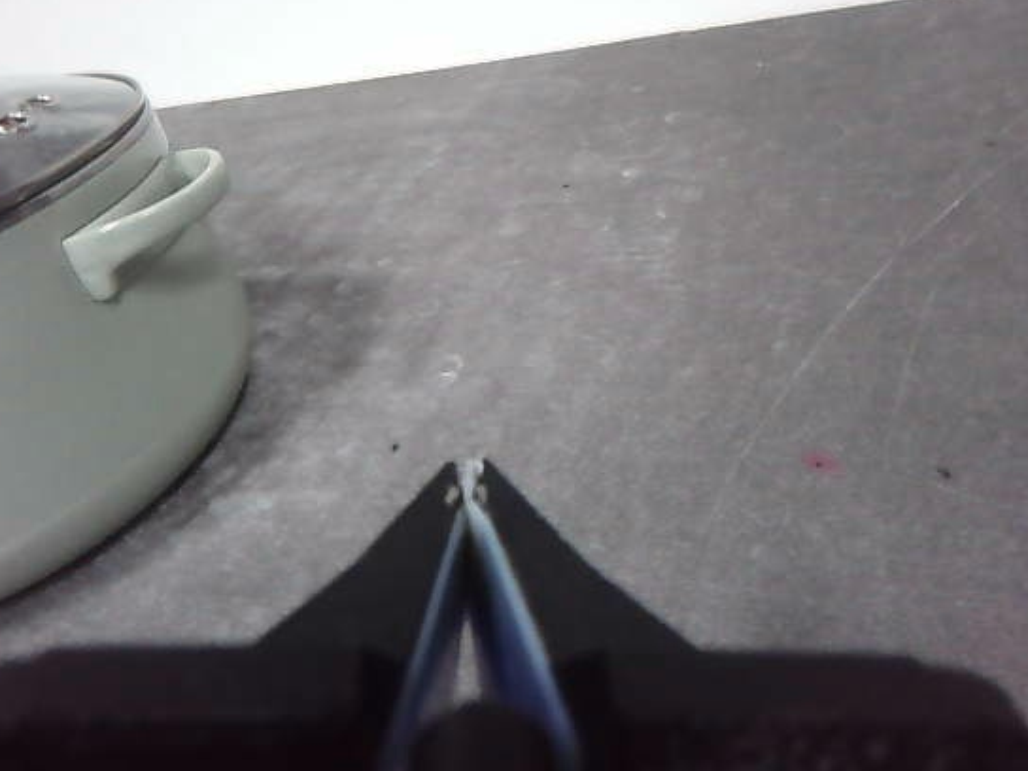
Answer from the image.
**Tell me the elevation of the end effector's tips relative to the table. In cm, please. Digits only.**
12.7

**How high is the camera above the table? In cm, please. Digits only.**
21.8

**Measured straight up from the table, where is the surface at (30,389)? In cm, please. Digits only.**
8.5

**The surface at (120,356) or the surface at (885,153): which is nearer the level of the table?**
surface at (885,153)

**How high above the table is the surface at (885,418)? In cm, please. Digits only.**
0.0

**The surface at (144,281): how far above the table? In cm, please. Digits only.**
9.5

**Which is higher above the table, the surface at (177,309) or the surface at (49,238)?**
surface at (49,238)

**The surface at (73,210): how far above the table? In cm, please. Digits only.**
12.8

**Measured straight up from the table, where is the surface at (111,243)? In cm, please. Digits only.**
11.8

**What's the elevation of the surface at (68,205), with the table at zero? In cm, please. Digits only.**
13.0

